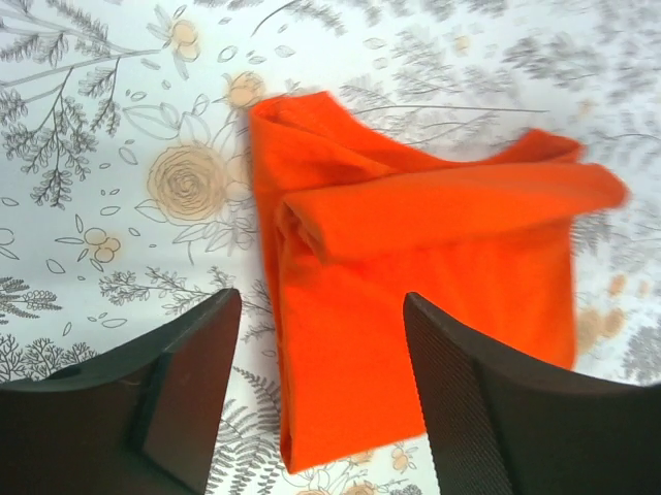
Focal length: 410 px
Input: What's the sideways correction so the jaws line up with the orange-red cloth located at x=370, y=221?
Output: right 23 mm
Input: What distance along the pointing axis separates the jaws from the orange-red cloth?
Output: 45 mm
